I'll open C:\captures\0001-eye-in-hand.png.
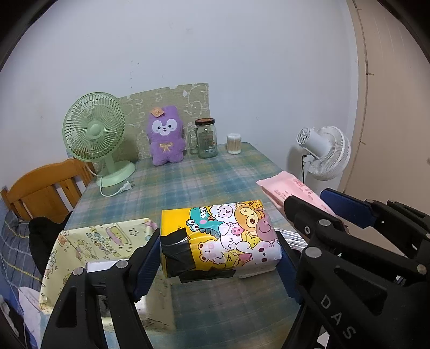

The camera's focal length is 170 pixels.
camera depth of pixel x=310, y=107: 72.7 centimeters
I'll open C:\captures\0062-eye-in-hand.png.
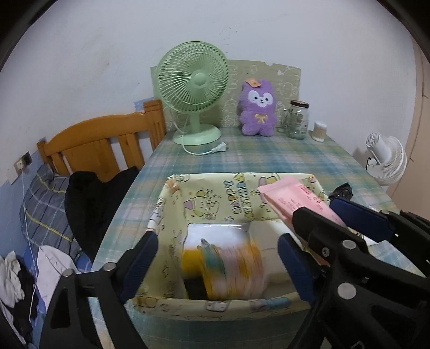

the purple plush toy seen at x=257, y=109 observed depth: 50.7 centimeters
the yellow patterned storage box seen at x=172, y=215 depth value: 18.7 centimeters
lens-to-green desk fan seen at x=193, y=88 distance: 36.6 centimeters
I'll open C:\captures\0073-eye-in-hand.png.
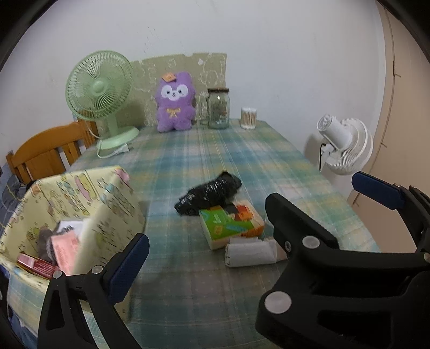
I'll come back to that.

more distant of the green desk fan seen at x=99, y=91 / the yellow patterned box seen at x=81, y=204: The green desk fan
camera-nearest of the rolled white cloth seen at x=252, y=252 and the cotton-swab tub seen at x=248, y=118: The rolled white cloth
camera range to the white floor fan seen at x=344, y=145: 53.2 centimeters
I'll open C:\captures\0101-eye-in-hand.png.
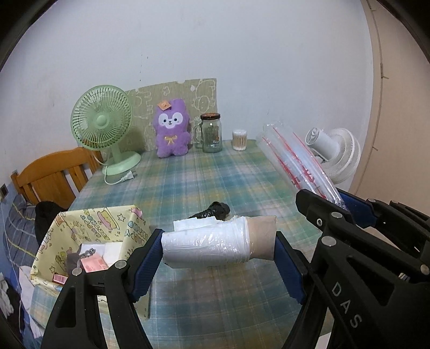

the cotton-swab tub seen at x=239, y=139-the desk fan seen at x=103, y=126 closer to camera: The desk fan
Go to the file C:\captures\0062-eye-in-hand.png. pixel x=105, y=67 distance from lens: 43.1 centimeters
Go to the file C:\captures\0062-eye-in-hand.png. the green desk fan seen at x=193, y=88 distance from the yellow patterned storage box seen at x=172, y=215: 33.7 centimeters
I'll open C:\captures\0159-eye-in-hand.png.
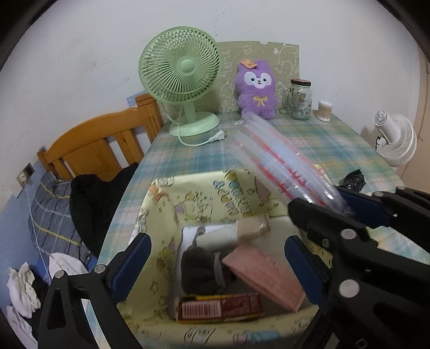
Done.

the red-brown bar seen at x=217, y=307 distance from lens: 10.6 centimeters
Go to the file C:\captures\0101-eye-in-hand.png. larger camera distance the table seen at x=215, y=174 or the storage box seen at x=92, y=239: The table
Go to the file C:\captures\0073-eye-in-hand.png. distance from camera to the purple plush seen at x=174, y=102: 47.1 centimeters
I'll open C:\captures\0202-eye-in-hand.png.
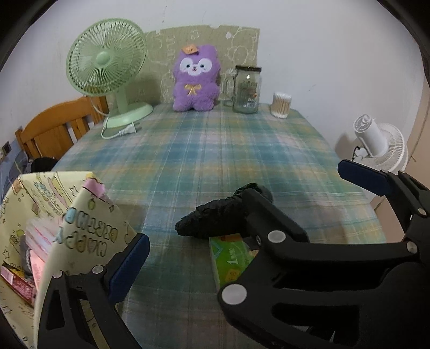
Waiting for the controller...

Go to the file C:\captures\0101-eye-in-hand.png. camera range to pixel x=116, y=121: 41.5 centimeters
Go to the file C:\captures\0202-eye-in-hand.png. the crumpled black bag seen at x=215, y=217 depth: 14.7 centimeters
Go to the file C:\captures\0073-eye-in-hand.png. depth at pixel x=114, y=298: 5.6 centimeters
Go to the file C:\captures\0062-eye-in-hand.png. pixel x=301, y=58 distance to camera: 43.9 centimeters
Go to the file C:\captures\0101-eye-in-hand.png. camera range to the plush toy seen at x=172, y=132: 55.2 centimeters
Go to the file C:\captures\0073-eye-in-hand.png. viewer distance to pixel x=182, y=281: 16.2 centimeters
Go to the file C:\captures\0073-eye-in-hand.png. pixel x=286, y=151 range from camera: 41.5 centimeters
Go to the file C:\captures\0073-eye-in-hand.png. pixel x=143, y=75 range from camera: 46.5 centimeters
